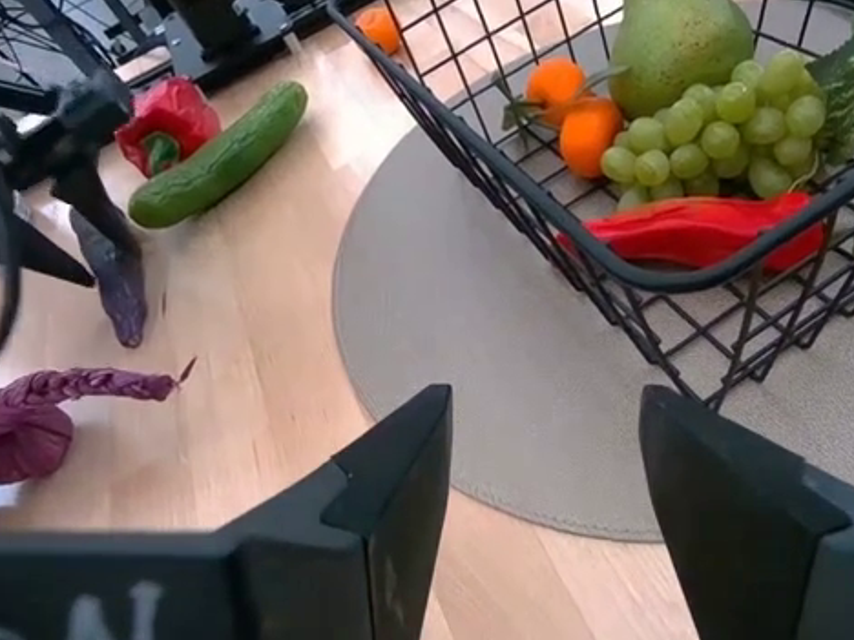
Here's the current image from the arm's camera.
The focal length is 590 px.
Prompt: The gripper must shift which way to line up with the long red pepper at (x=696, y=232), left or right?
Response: The long red pepper at (x=696, y=232)? right.

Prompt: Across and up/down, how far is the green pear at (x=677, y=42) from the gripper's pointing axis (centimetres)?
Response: Shift 8.4 cm to the right and 8.1 cm up.

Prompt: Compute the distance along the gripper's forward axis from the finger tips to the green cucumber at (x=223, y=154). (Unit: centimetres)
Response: Still 37.0 cm.

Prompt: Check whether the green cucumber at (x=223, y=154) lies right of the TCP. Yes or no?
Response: no

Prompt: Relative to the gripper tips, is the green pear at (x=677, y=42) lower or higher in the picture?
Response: In the picture, the green pear at (x=677, y=42) appears higher than the gripper tips.

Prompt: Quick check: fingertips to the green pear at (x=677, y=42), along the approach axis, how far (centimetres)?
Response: 23.7 cm ahead.

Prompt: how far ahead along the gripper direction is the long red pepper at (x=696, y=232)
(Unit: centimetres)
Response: Something like 16.7 cm.

